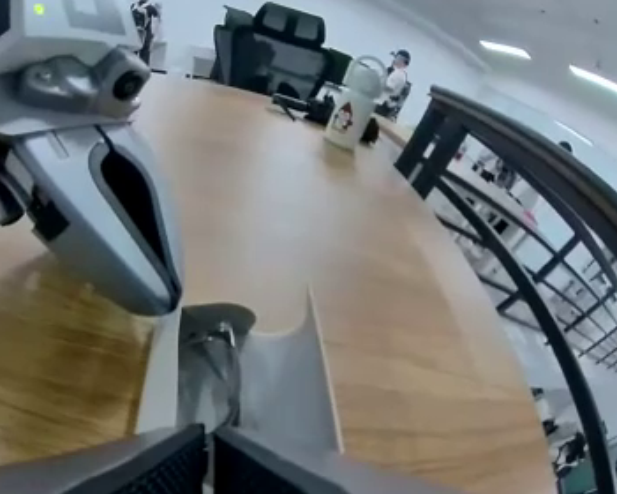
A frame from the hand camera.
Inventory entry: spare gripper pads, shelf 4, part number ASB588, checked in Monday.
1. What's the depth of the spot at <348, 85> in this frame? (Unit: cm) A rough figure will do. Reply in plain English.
Somewhere near 61cm.
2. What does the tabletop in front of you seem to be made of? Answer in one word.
Wood
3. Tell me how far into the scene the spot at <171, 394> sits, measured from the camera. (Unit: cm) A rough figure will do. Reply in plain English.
About 10cm.
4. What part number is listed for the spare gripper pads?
ASB588
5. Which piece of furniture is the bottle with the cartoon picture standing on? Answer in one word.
Table
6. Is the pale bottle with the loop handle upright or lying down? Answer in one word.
Upright
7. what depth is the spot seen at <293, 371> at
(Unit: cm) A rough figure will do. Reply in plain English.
I'd estimate 17cm.
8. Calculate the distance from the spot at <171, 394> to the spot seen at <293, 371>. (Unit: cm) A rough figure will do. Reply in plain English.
Estimated: 8cm.
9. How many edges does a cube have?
12 edges
